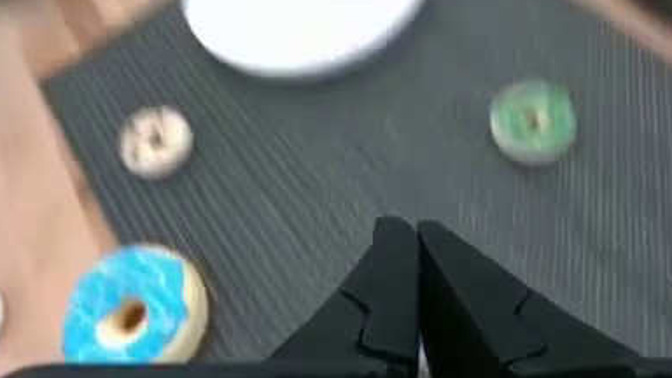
**Question:** I'm wondering whether the green donut at (531, 105) is less wide than 0.092 m. (Y/N)
**Answer:** Y

**Question:** hey which is further back, the green donut at (531, 105) or the white plate
**Answer:** white plate

